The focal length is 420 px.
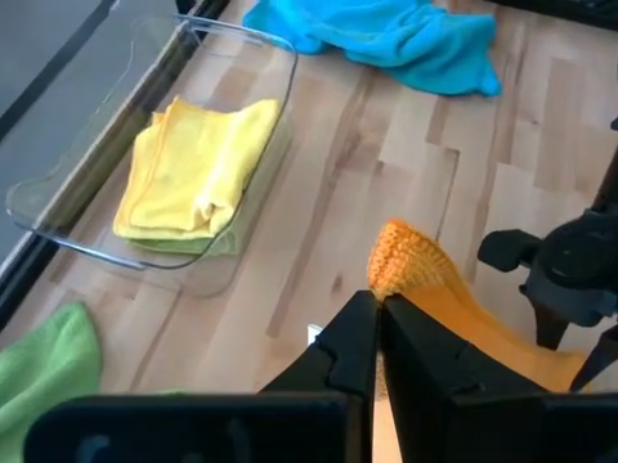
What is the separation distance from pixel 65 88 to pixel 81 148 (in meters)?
1.46

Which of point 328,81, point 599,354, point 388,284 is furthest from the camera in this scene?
point 328,81

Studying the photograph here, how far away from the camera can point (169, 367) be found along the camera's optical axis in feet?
1.24

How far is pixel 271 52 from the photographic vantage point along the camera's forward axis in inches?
21.64

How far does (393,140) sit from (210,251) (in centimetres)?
23.9

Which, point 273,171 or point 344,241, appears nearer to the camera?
point 344,241

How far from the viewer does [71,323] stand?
39.1 centimetres

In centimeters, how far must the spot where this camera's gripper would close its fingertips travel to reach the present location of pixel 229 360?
30.0

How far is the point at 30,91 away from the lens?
1.67 m

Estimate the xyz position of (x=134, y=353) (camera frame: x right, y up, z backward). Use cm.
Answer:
(-15.6, -11.0, -38.5)

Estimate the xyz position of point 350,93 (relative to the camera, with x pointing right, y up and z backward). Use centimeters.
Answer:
(5.2, 17.1, -51.4)

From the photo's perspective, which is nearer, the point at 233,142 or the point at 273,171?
the point at 233,142

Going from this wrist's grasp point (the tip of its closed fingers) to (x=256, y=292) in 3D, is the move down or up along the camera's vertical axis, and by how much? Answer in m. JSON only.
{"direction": "down", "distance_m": 0.039}

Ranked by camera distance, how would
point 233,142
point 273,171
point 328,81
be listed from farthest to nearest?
point 328,81 > point 273,171 > point 233,142

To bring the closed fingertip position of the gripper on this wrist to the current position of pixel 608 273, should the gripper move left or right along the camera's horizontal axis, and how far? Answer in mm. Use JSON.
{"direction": "right", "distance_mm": 165}

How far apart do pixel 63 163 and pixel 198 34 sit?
9.53 inches

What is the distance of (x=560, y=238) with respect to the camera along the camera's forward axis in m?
0.26

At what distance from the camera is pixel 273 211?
17.47 inches

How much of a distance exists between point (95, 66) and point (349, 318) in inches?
77.48

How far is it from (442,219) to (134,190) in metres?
0.31

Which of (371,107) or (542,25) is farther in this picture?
(542,25)

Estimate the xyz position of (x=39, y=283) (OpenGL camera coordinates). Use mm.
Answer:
(-260, -50, -419)

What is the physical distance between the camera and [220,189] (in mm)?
366

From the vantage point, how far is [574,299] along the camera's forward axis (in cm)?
25.0

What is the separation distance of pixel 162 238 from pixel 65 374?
138mm

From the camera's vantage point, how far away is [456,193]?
0.44 metres

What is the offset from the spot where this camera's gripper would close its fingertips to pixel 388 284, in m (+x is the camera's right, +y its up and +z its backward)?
(0.004, 0.005, -0.005)
